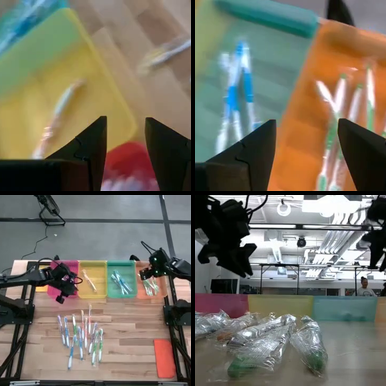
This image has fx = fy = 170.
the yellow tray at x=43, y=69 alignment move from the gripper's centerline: Left 130 mm; up 1 mm
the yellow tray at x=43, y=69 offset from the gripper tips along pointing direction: 192 mm
